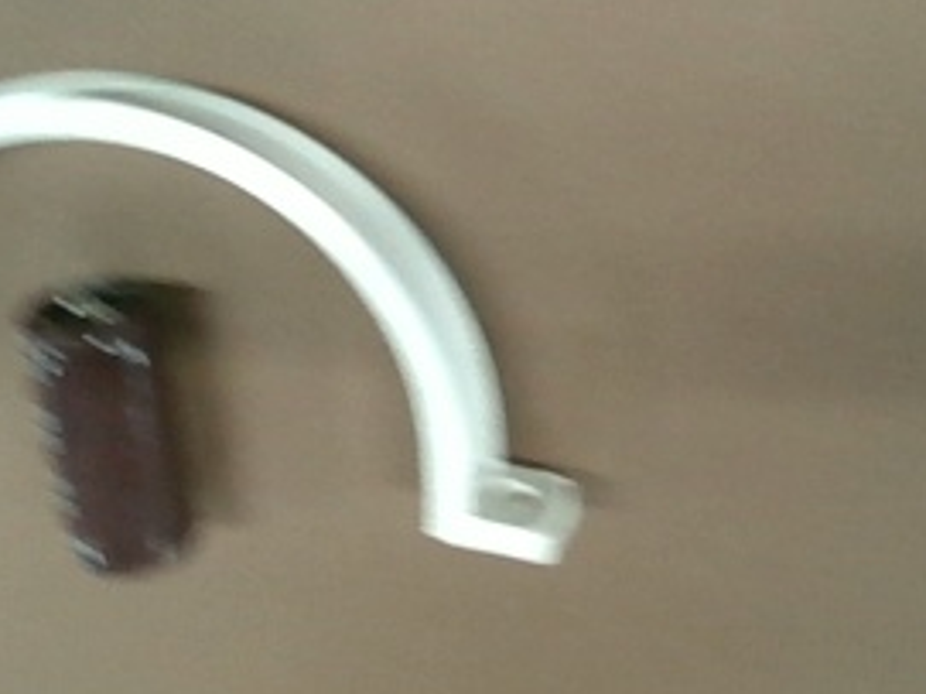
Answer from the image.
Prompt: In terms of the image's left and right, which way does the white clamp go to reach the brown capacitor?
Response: left

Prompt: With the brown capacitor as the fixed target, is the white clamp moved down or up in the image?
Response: down

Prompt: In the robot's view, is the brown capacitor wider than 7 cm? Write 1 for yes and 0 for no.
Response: 0

